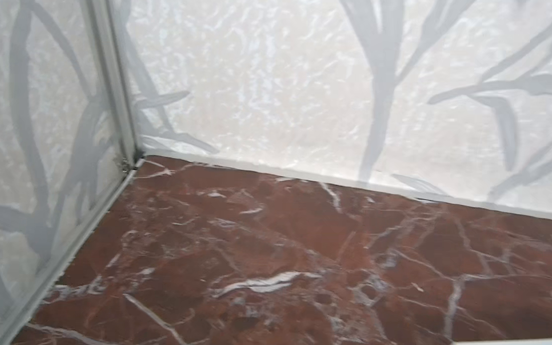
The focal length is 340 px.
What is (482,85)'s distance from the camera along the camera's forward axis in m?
0.456

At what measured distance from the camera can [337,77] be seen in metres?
0.476

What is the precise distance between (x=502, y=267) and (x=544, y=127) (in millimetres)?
199

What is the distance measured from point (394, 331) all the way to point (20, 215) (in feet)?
1.407

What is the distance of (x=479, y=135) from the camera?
49.2cm

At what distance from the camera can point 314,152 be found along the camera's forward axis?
54.2cm

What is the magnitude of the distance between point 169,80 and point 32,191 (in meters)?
0.228

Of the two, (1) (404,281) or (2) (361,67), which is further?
(2) (361,67)

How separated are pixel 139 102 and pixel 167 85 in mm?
58

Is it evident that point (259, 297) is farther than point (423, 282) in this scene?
No

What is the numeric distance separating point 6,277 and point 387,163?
1.704 ft

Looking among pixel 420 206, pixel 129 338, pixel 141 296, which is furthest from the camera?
pixel 420 206

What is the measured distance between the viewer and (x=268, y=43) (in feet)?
1.523

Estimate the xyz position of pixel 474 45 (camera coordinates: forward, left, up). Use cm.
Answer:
(43.3, -24.9, 14.8)

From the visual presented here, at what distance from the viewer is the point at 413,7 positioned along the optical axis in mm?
419

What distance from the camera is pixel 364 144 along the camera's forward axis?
524 millimetres

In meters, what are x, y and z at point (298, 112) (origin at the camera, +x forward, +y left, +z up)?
(0.511, -0.033, 0.083)

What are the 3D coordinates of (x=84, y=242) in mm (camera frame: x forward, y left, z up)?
(397, 228, -78)

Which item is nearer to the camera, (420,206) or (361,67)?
(361,67)

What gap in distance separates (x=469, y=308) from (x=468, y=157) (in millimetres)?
228

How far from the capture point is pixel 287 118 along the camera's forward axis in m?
0.518

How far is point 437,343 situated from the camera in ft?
1.105

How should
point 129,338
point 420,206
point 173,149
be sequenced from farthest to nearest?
point 173,149 → point 420,206 → point 129,338
